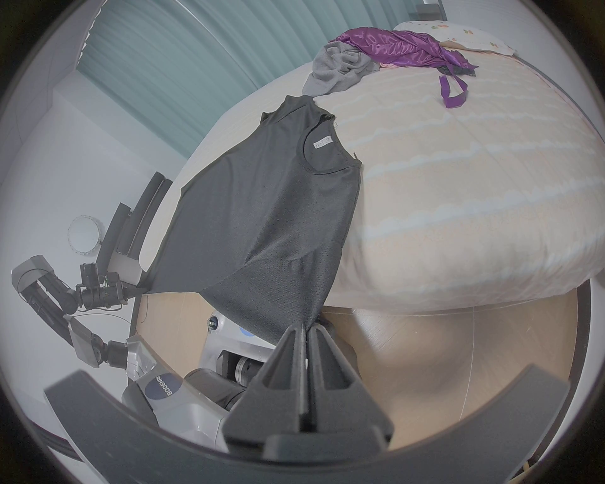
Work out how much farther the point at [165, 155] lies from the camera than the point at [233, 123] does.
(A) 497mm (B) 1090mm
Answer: (B)
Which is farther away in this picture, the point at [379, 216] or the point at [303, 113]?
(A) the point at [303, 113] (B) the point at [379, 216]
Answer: (A)
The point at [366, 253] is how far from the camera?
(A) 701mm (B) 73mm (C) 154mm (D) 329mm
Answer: (C)
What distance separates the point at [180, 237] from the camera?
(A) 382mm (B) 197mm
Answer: (A)
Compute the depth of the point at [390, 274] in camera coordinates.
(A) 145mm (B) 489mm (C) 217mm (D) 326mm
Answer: (A)
